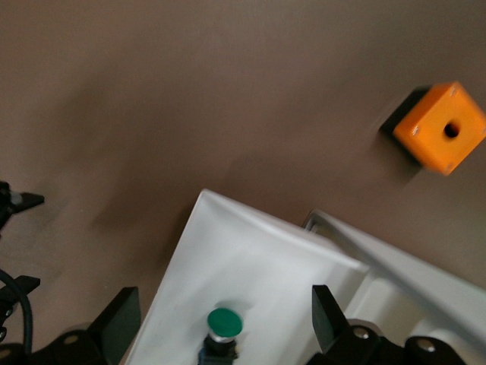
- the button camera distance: 30.5 centimeters
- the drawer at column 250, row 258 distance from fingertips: 15.4 centimeters
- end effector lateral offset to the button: left 0.9 centimeters
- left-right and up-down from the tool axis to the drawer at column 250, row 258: right 1.9 centimeters / down 3.8 centimeters
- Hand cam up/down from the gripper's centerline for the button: down
